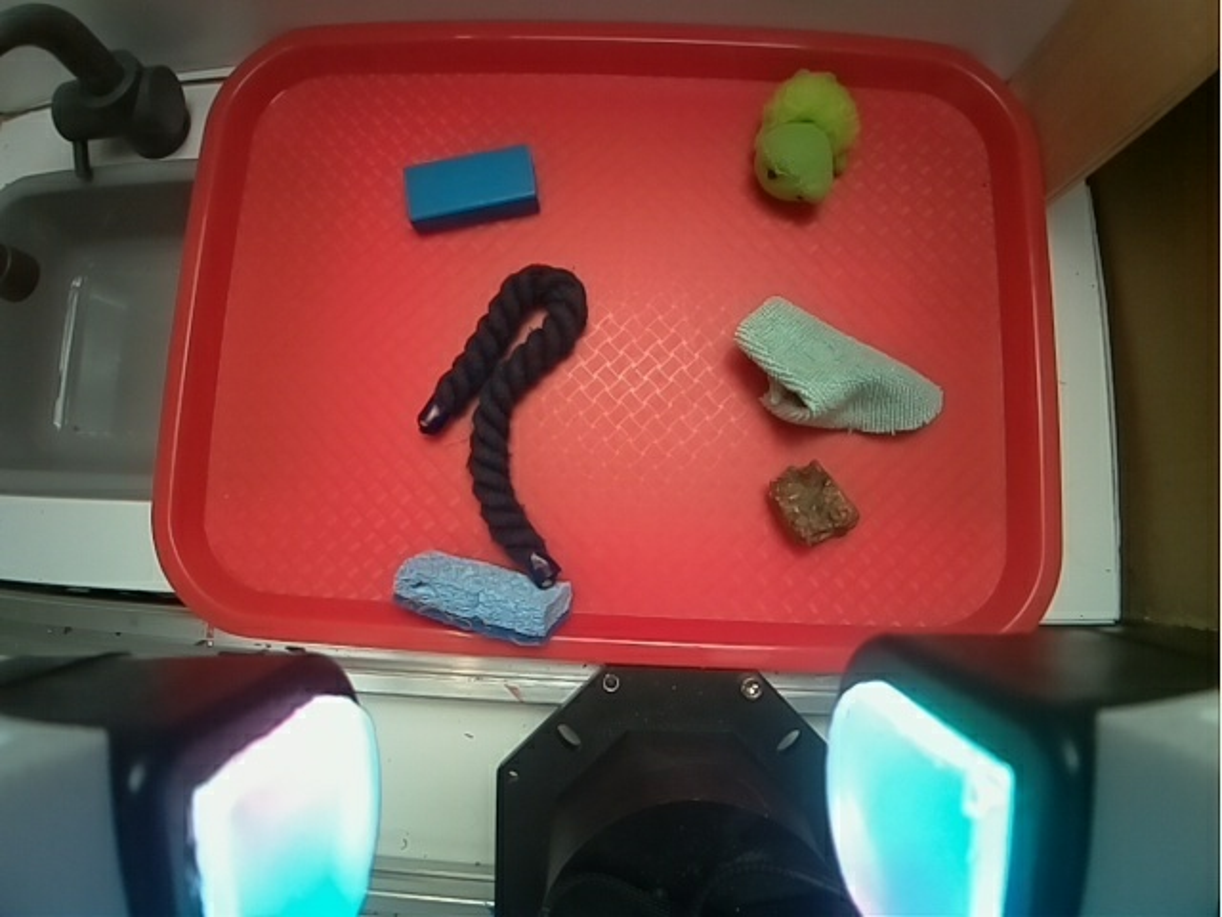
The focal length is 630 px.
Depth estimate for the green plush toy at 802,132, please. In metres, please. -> Somewhere near 0.272 metres.
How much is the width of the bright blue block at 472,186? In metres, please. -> 0.032 metres, roughly.
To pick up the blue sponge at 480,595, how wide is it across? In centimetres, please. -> Just about 2.8 centimetres.
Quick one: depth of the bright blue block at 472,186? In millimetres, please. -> Close to 289 millimetres.
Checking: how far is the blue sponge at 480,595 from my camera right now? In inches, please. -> The blue sponge at 480,595 sits about 10.4 inches away.
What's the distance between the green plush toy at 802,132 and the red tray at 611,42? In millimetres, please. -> Somewhere around 102 millimetres.
